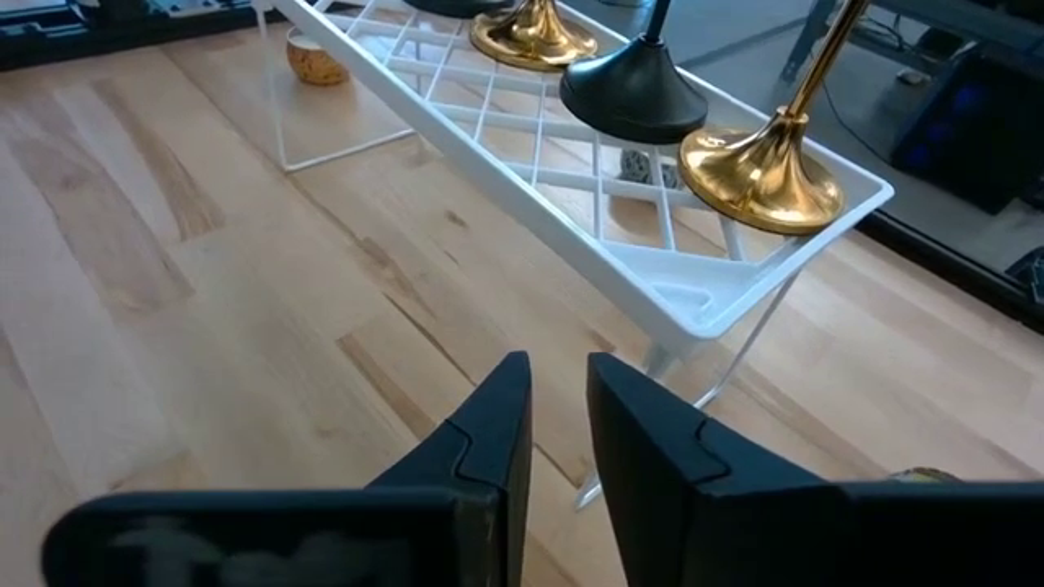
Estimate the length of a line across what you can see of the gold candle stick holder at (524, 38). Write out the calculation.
True span ≈ 6.3 cm
Edge pixels: (470, 35), (591, 35)
Span in the image = 591 − 470 = 121 px
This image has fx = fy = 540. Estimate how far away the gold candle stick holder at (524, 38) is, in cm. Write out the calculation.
Distance from the camera = focal length × true span / span in the image = 540 × 6.3 / 121 = 28.1 cm
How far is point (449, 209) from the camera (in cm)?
40.4
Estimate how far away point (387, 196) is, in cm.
40.5
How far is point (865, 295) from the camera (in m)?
0.402
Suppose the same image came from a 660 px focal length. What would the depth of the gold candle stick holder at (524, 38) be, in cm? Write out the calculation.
Distance from the camera = focal length × true span / span in the image = 660 × 6.3 / 121 = 34.4 cm
